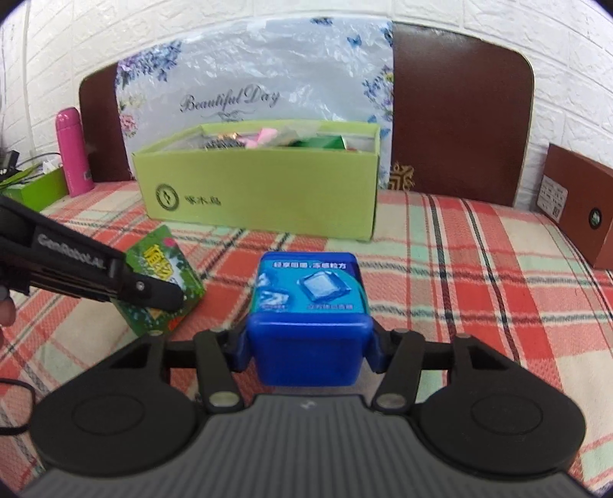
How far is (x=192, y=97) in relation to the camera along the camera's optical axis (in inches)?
14.82

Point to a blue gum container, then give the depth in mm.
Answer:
[310, 307], 108 mm

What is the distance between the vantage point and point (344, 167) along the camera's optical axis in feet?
0.761

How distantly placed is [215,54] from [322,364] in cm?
42.9

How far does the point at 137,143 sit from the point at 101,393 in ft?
1.734

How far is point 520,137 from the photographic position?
0.298 meters

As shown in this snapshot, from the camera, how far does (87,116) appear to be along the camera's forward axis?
433 mm

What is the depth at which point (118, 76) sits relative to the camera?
1.214 feet

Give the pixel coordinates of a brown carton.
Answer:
(579, 203)

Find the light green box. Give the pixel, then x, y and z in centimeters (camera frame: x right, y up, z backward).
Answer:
(261, 199), at (-4.5, 4.9, -27.1)

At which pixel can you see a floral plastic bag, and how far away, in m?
(253, 81), 0.349 m

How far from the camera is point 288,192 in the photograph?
259mm

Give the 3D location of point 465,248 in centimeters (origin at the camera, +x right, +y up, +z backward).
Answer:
(15.9, 0.2, -25.7)

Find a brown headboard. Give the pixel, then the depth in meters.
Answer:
(460,111), 0.309 meters

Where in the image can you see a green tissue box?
(42, 188)

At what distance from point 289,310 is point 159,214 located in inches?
11.08

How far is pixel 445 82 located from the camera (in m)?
0.294

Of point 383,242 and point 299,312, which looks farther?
point 383,242

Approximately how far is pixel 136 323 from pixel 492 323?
251 mm

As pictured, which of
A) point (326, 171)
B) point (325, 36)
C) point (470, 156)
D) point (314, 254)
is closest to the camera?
point (314, 254)

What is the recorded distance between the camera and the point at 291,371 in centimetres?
11.3

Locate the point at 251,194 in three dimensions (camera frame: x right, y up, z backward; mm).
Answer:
(-55, 54, -269)

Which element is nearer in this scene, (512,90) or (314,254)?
(314,254)
